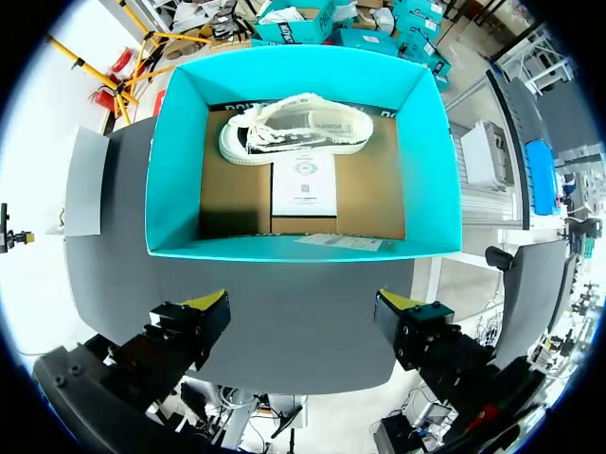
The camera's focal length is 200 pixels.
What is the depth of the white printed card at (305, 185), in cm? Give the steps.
Actual size ≈ 11.0 cm
Edge pixels: (273, 185), (335, 185)
Size in the image = 335 - 273 = 62 px
Depth = focal length * actual size / size in the image = 200 * 11.0 / 62 = 35.5 cm
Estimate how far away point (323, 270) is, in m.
0.351
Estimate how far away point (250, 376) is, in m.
0.353
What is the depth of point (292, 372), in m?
0.355
